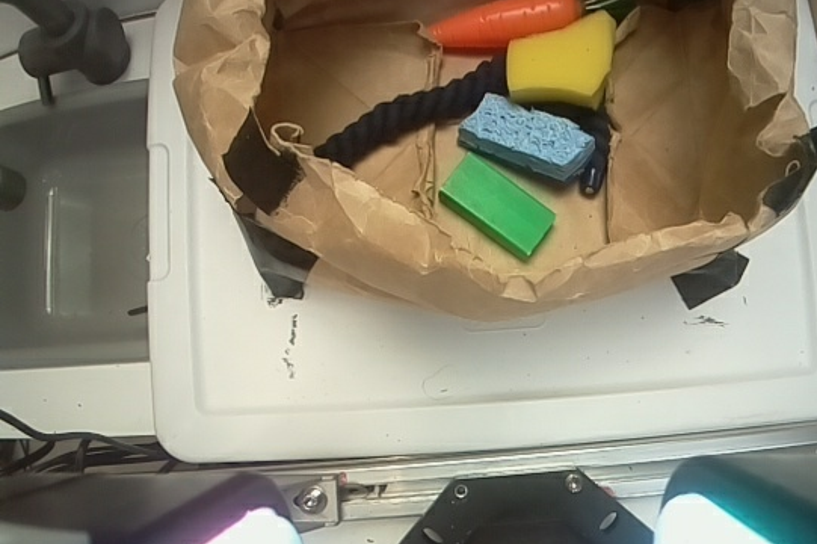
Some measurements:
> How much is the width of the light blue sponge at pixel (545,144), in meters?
0.031 m
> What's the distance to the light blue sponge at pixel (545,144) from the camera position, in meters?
0.262 m
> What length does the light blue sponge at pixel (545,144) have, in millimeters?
69 mm
